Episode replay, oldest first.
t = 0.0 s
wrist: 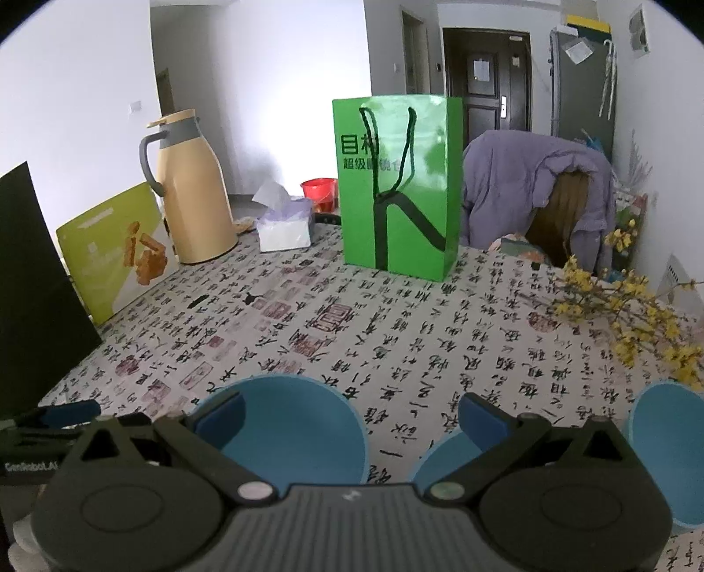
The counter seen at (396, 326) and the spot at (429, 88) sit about 428.3 cm from each other.
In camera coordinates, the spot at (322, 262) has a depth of 58.9 cm.
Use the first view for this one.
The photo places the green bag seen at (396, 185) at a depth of 44.6 cm.
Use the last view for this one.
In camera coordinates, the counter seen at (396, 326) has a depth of 43.1 cm.
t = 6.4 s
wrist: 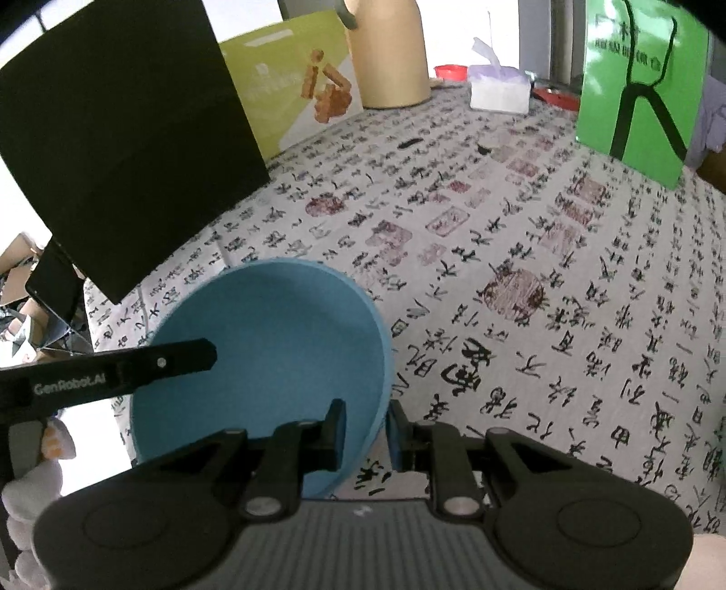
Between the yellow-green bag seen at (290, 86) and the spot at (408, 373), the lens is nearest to the spot at (408, 373).
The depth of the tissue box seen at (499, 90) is 42.7 cm.
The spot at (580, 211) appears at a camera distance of 29.8 cm.
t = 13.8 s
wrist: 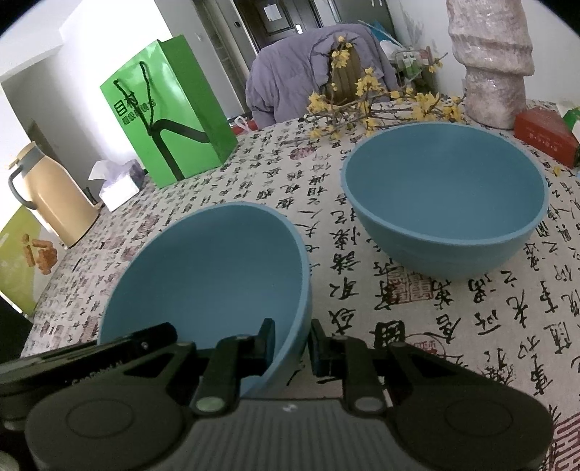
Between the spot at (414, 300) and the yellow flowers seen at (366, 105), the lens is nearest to the spot at (414, 300).
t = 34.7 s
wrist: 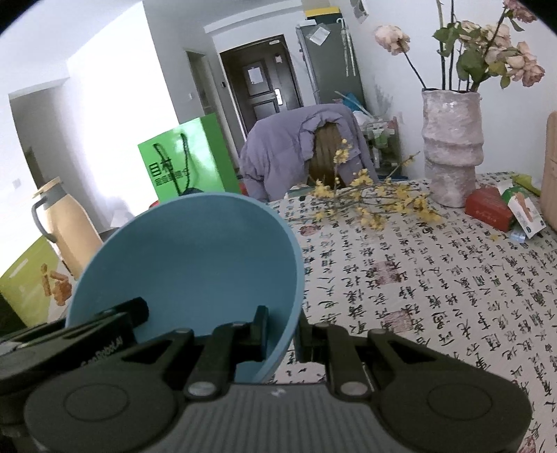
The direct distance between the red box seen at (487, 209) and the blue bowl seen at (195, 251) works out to 52.0 cm.
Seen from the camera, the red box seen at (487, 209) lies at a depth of 38.3 cm.
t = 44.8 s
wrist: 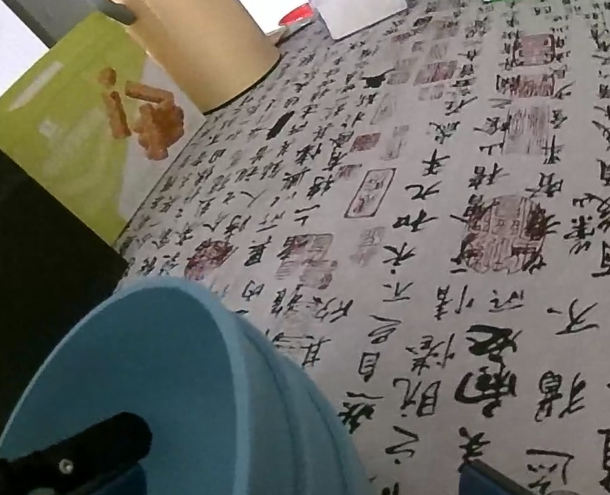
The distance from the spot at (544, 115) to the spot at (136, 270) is 36.5 cm.
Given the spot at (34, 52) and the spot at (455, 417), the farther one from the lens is the spot at (34, 52).
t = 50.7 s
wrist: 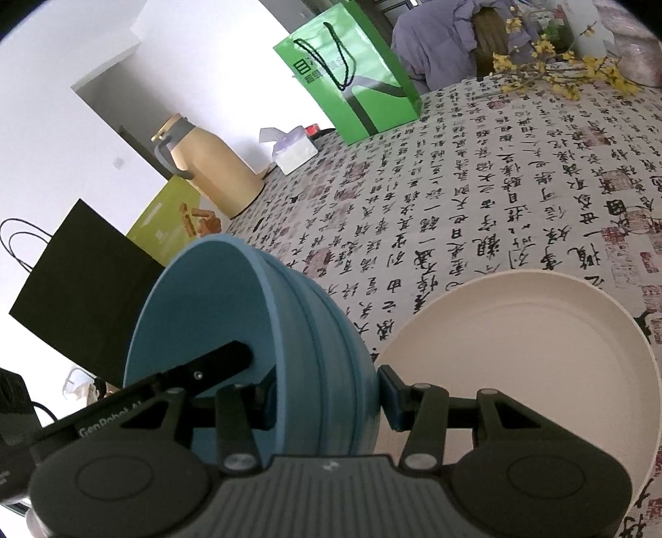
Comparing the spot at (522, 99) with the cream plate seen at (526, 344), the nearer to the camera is the cream plate seen at (526, 344).
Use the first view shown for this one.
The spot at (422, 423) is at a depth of 30.8 cm.
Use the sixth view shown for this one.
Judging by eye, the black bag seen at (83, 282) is 43.8 cm from the camera.
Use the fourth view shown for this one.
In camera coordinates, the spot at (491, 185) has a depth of 50.6 cm.
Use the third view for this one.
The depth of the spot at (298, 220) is 29.2 cm.
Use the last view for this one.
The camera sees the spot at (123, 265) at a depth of 50.6 cm.
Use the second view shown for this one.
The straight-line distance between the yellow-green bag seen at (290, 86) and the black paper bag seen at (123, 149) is 26.9 cm.
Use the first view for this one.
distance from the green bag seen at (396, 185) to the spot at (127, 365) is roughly 48.2 cm
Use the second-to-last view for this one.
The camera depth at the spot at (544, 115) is 28.8 cm.
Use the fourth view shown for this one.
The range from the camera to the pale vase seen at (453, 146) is 39.4 cm.
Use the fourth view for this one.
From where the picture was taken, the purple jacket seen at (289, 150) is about 115.7 cm away.
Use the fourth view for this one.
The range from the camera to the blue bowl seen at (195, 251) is 18.5 cm.
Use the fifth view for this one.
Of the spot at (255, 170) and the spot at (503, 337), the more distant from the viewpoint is the spot at (255, 170).
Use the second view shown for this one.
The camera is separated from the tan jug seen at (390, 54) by 42.5 cm.
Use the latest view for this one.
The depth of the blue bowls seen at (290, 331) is 9.0 cm.
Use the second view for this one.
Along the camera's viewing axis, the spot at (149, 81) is 22.6 cm out.
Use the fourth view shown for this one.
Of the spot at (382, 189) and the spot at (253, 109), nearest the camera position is the spot at (382, 189).
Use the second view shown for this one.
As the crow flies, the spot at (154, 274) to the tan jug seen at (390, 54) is 49.9 cm.
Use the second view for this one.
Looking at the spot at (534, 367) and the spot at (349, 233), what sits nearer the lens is the spot at (534, 367).
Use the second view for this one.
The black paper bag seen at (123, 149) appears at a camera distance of 25.1 cm.
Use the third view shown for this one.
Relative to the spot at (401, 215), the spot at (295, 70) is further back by 65.3 cm.
